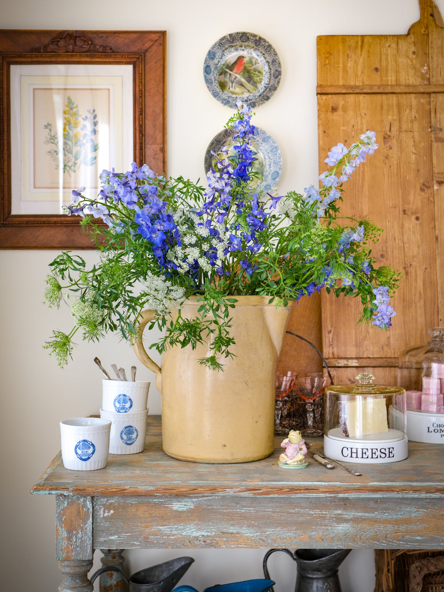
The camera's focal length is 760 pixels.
Tell me the distance from the camera to the stoneware jug at (224, 394). Give it in m. No need to be exact. Return JSON. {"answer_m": 1.4}
The blue and white transferware plate at (242, 69) vs the glass cloche jar at (365, 422), which is nearer the lens? Return JSON. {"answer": "glass cloche jar"}
I'd like the distance from the camera to the spot at pixel (51, 113). Give it in m. No need to be exact. Return JSON. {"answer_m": 1.9}
How far back from the lens is the cheese cloche lid at (364, 387) in m? No need to be exact. Return JSON. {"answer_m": 1.5}
